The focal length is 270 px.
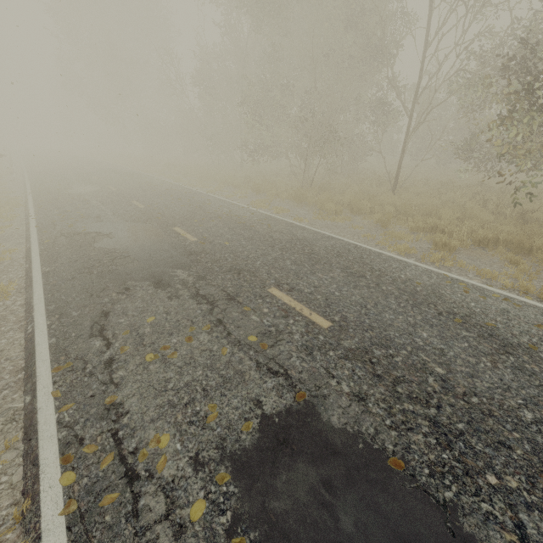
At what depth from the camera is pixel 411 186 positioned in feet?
48.8

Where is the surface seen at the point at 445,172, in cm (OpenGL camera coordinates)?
(1198, 683, -1875)

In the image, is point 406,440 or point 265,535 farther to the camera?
point 406,440

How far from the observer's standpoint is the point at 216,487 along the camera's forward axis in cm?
244

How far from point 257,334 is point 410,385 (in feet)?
7.01

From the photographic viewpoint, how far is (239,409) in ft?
10.2

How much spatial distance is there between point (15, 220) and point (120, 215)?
448 centimetres

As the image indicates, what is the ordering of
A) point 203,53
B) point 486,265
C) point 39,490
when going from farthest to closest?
1. point 203,53
2. point 486,265
3. point 39,490

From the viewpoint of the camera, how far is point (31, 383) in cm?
361

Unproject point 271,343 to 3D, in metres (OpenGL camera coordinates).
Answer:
(-0.01, -1.06, -4.01)

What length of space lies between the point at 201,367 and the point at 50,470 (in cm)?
170

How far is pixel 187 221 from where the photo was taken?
9.40 meters

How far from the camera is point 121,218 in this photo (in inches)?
389

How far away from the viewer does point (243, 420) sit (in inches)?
117

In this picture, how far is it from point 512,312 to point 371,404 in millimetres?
3547

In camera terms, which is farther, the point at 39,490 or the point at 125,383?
the point at 125,383

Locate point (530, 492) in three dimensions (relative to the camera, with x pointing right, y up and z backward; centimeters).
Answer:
(223, -190, -233)

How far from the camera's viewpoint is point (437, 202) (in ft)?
38.8

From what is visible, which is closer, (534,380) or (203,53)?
(534,380)

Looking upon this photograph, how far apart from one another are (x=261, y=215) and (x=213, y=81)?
1661 cm

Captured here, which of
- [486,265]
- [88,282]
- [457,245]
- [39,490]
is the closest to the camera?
[39,490]

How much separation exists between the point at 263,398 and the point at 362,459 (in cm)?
118

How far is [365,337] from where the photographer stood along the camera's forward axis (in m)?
4.09
